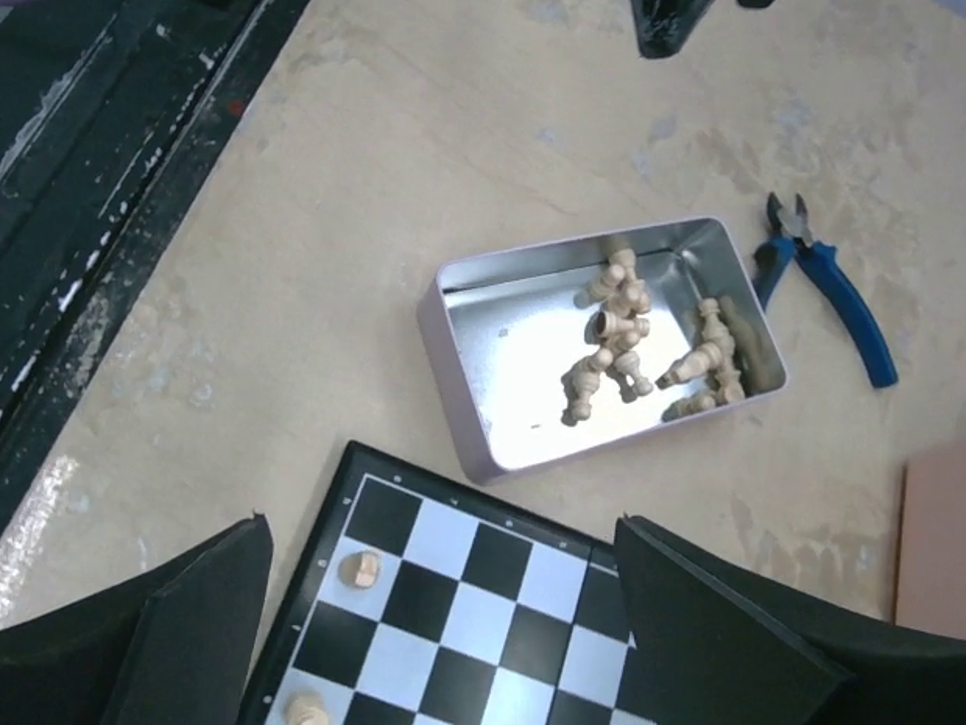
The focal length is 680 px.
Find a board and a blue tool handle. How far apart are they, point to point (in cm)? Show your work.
Board: at (482, 640), depth ≈ 33.7 cm
Blue tool handle: at (815, 258), depth ≈ 47.0 cm
Difference in the image plane ≈ 31.8 cm
Depth difference = 47.0 - 33.7 = 13.3 cm
Distance = √(difference in the image plane² + depth difference²) = √(31.8² + 13.3²) = 34.5 cm
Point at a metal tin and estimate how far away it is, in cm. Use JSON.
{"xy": [504, 323], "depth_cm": 40.9}
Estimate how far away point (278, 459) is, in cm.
35.5
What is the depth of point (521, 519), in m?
0.360
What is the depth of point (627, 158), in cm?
47.5
